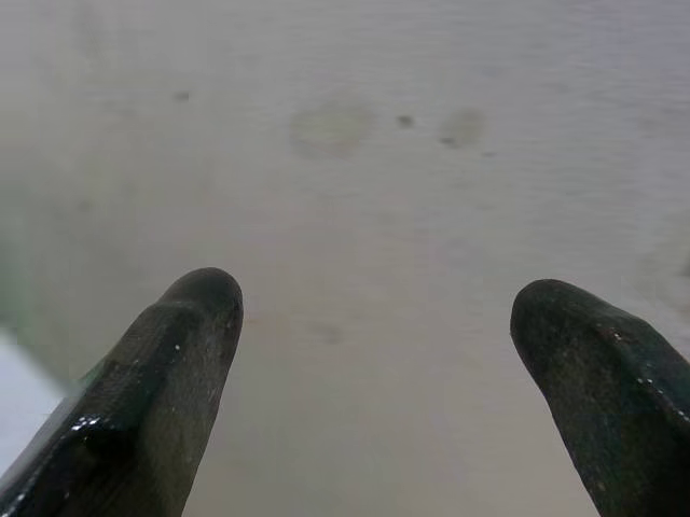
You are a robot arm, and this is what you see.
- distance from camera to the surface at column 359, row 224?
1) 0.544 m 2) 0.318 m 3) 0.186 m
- 2
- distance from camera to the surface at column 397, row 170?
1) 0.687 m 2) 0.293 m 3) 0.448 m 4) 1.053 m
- 2
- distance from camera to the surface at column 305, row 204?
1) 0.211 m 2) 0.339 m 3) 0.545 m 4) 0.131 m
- 2
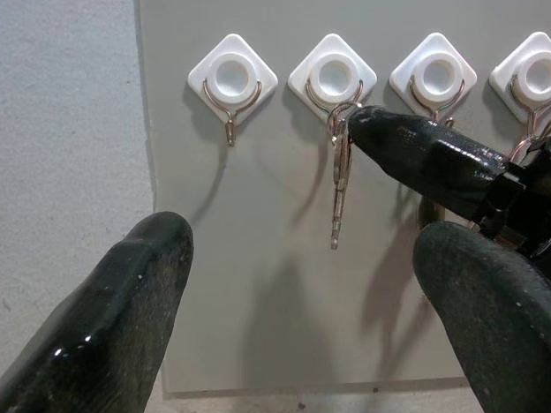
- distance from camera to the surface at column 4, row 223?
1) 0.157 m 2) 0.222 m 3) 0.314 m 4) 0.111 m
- 2
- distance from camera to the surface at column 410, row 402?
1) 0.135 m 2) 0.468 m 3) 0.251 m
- 3
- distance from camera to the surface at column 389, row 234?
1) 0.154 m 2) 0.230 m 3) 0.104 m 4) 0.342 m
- 2
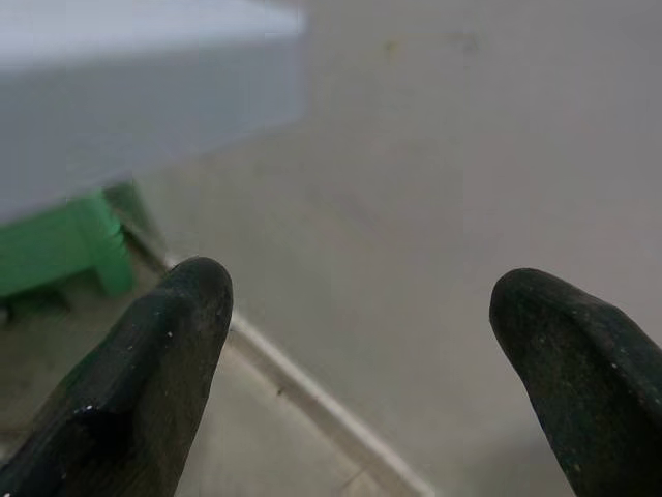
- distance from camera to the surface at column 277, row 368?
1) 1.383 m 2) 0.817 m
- 2
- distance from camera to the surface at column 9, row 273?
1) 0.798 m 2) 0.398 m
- 1
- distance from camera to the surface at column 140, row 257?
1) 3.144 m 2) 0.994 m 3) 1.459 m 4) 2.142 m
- 2
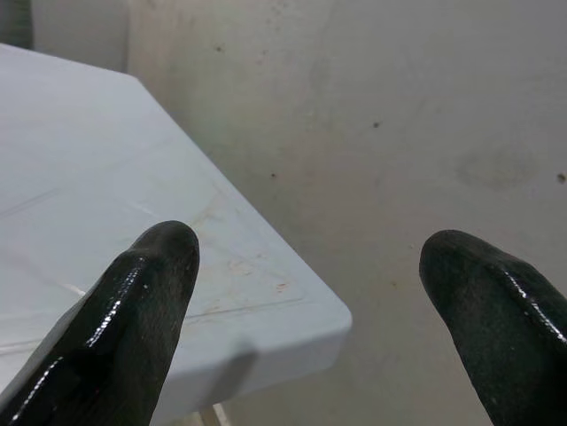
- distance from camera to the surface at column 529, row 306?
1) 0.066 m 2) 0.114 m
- 1
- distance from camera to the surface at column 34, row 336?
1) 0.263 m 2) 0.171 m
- 2
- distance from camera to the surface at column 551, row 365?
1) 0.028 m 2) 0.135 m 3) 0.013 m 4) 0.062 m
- 4
